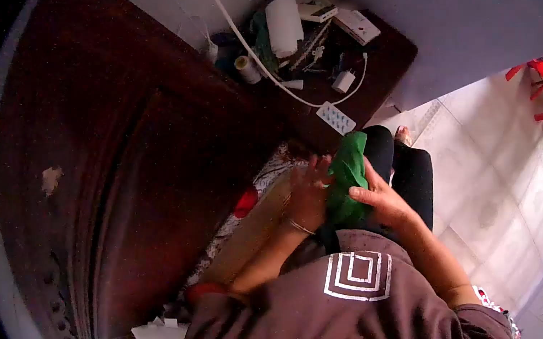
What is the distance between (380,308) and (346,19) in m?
0.654

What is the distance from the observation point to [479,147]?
2.991ft

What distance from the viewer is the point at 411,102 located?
98.3 cm

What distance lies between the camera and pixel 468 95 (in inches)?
34.81

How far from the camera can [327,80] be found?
1.774 feet

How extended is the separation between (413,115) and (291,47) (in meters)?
0.902

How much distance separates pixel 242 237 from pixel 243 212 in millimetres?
81

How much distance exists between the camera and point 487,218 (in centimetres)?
92.4

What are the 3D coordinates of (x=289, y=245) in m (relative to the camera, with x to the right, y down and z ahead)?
(0.028, 0.129, 0.363)

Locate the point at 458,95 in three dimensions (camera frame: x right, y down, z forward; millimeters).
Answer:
(1060, -475, 907)

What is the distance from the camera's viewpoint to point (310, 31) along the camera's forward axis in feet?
1.422

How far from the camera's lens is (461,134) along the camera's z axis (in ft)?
3.084

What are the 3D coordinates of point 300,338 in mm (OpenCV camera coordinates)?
(22, 178, 184)

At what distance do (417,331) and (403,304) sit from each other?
45 millimetres

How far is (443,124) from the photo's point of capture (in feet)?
3.161

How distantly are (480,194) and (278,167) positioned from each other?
4.429ft

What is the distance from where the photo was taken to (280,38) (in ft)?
1.369
